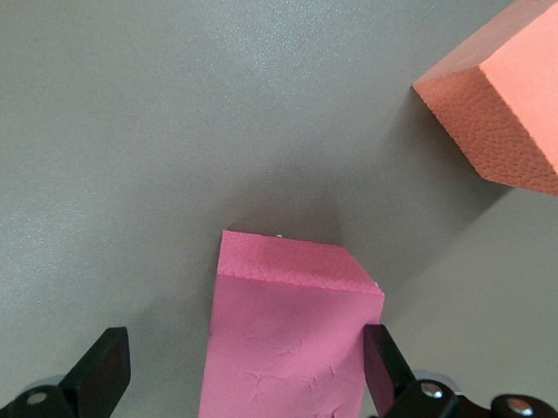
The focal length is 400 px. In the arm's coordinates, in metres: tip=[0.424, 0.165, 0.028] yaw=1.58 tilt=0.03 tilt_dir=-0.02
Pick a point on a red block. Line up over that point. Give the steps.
Red block: pixel (290, 352)
Spot straight below the gripper: (245, 332)
Error right in the picture ≈ 0.017 m
Error up in the picture ≈ 0.005 m (measured in the arm's xy plane; from this camera angle, the point appears below the landing spot)
Picture right, in the arm's axes = (cos(yaw), sin(yaw)) = (cos(1.58), sin(1.58)) = (-0.009, 1.000)
Picture up, in the arm's axes = (-sin(yaw), cos(yaw)) = (-1.000, -0.009)
Move = error right × picture right + error up × picture up = 0.017 × (-0.009, 1.000) + 0.005 × (-1.000, -0.009) = (-0.005, 0.017) m
Goal = tip + move = (0.424, 0.165) + (-0.005, 0.017) = (0.419, 0.182) m
Length of the move = √((-0.005)² + 0.017²) = 0.018 m
Lined up before moving (within 0.02 m)? 0.018 < 0.02, so yes
